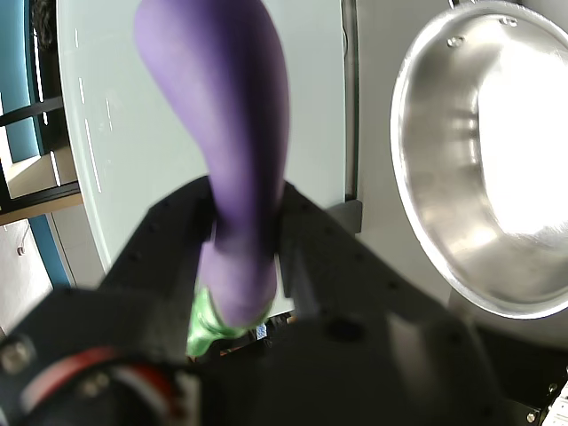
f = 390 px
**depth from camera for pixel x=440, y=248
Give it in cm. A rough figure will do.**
That's 29 centimeters.

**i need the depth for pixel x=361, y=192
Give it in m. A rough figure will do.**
Estimated at 0.57 meters.

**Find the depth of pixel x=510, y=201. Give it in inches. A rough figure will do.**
It's about 12 inches away.

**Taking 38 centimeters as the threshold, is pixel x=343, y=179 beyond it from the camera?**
Yes.

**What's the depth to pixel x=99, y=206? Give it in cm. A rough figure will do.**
Maybe 44 centimeters.

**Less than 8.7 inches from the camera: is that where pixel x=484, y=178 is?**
No.

